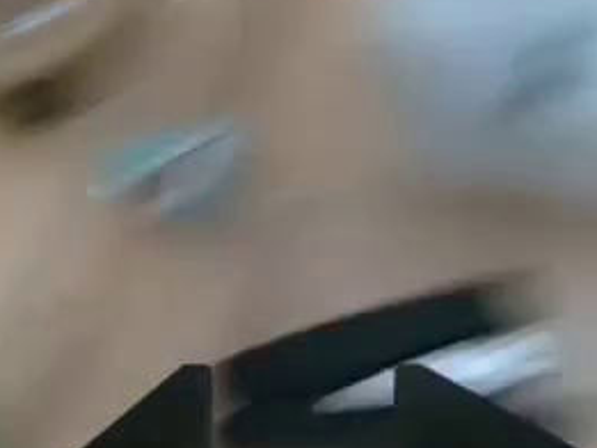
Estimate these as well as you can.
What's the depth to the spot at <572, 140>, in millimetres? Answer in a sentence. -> The camera is separated from the spot at <572, 140> by 290 mm.
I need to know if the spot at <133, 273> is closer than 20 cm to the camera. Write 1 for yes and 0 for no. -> 0
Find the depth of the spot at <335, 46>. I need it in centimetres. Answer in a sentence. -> The distance from the camera to the spot at <335, 46> is 38.6 cm.
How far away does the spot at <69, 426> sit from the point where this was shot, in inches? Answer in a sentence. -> The camera sees the spot at <69, 426> at a depth of 11.5 in.
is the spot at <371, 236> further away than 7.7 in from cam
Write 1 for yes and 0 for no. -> 1
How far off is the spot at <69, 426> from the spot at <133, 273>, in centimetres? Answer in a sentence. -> The distance separating the spot at <133, 273> and the spot at <69, 426> is roughly 7.3 cm.
